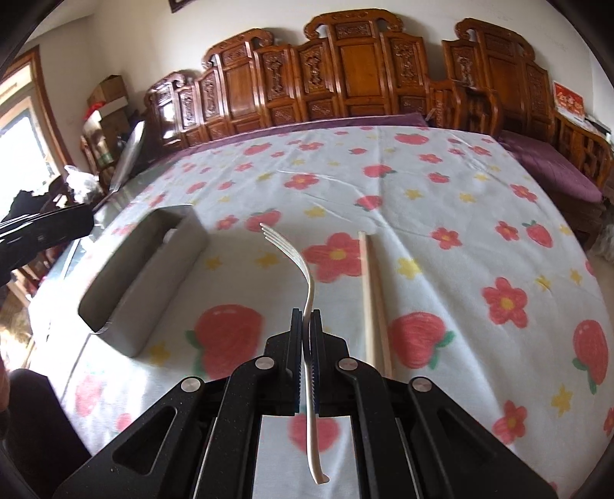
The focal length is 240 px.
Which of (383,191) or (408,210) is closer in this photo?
(408,210)

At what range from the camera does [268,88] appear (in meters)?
1.075

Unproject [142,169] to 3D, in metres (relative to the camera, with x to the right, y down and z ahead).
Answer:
(-1.244, -0.689, 1.400)

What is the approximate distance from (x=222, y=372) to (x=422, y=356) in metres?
0.161

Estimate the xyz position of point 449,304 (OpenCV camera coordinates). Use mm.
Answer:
(124, 39, 173)

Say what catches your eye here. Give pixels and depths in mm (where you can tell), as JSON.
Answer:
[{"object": "white cloth", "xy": [460, 230], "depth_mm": 229}, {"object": "white plastic fork", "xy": [302, 264]}, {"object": "bin", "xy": [153, 276], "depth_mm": 220}]

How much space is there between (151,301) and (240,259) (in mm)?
117

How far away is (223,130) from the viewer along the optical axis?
1.300 m

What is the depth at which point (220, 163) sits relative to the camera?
552 mm

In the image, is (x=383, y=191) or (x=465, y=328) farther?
(x=383, y=191)

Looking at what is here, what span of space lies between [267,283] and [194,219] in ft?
0.443

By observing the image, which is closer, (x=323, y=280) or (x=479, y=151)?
(x=323, y=280)

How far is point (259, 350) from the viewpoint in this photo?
18.4 centimetres

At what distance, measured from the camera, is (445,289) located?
18.5 centimetres

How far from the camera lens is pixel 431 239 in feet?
0.750

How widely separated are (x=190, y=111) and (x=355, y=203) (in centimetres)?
163.0

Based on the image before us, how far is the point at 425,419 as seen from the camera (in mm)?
49

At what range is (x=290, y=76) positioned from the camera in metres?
1.006
